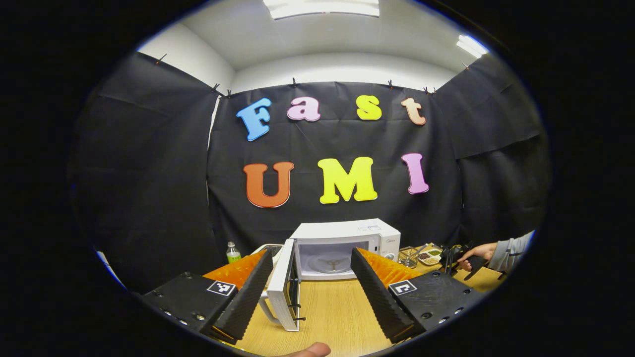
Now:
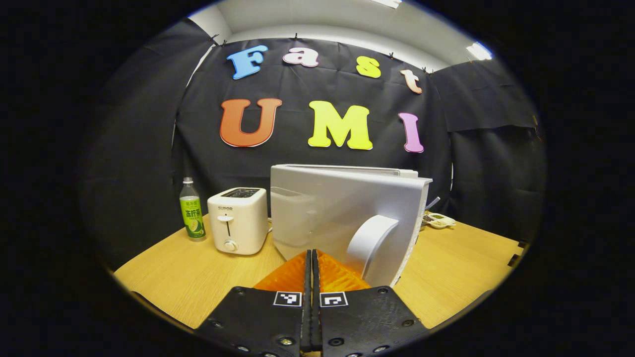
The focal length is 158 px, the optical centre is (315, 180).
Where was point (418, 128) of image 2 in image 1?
[423, 166]
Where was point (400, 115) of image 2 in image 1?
[403, 157]
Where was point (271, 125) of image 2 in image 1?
[287, 188]
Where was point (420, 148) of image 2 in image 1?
[425, 188]
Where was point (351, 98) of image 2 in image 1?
[355, 150]
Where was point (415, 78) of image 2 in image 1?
[418, 106]
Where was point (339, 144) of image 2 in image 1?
[347, 198]
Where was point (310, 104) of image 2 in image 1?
[318, 163]
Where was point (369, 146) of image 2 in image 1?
[374, 195]
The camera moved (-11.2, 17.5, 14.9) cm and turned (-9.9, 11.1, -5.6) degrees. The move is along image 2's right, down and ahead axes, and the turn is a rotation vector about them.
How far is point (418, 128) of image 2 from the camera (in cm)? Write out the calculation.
In image 1: (423, 166)
Lens distortion: too large to triangulate
Depth by eye ≈ 83.1 cm
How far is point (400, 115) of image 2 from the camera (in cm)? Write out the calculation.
In image 1: (403, 157)
Lens distortion: too large to triangulate
Depth by eye ≈ 79.6 cm
